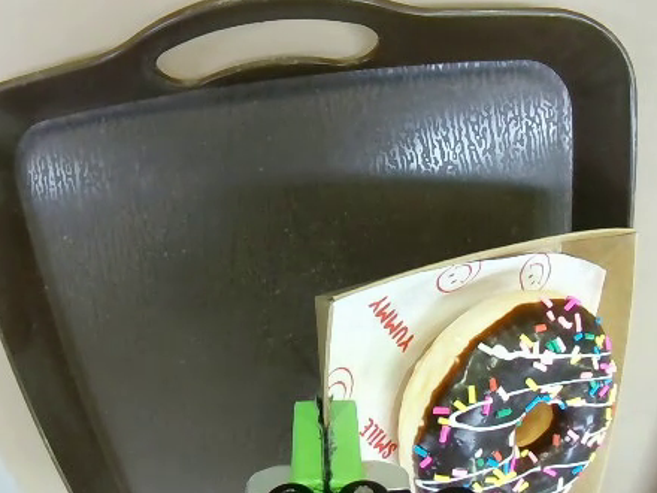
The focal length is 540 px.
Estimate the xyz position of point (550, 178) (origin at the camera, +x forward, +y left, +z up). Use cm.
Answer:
(22.3, -9.7, 3.0)

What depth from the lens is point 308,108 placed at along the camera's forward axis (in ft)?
0.704

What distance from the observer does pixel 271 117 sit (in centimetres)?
21.6

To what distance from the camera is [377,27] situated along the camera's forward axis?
18.5 centimetres

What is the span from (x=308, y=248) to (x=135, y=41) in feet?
0.370

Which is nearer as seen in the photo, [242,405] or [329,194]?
[329,194]

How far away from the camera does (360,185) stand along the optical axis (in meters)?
0.225

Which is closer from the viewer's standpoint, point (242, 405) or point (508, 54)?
point (508, 54)

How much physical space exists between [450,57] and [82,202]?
6.73 inches

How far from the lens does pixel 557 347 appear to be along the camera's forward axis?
0.165 metres

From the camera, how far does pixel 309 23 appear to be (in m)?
0.200

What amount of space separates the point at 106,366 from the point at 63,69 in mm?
149

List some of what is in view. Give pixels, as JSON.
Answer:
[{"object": "chocolate-glazed donut", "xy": [520, 401]}, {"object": "paper-lined cardboard box", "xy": [371, 335]}]

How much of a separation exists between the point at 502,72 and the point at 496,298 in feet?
0.325

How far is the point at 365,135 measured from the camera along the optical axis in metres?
0.218

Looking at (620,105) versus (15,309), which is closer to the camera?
(620,105)

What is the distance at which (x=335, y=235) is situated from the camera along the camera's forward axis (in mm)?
233

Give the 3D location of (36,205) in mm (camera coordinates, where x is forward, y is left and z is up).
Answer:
(228, 137, 20)
